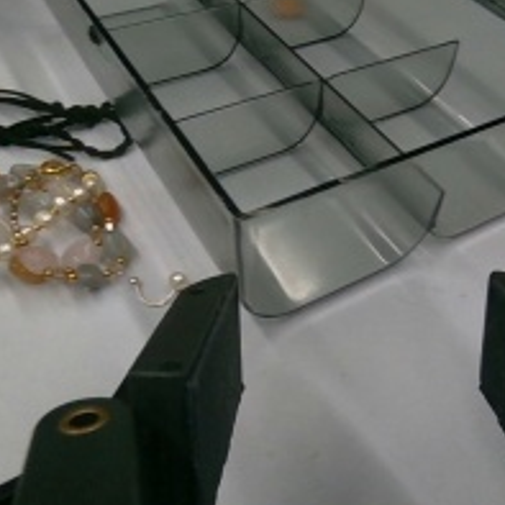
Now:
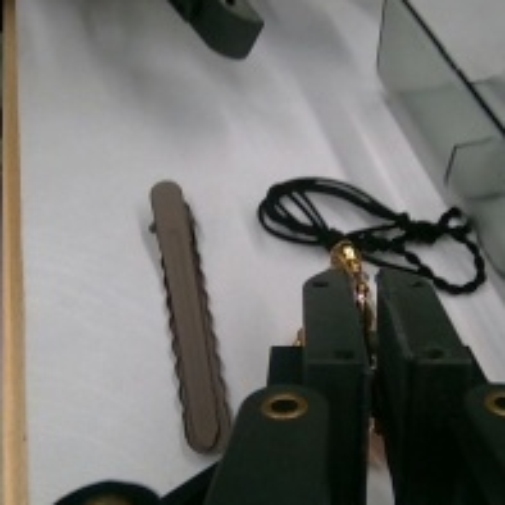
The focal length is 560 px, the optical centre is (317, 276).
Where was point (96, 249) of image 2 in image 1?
out of view
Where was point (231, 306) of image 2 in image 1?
out of view
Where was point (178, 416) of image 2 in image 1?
out of view
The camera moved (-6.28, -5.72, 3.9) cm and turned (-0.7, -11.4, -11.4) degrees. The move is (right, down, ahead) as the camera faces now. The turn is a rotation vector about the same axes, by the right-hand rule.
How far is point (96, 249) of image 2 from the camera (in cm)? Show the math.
Same point in image 1: out of view, so can't triangulate
Depth by eye: about 16.5 cm
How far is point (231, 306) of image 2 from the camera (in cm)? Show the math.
Same point in image 1: out of view, so can't triangulate
Depth by eye: about 15.5 cm
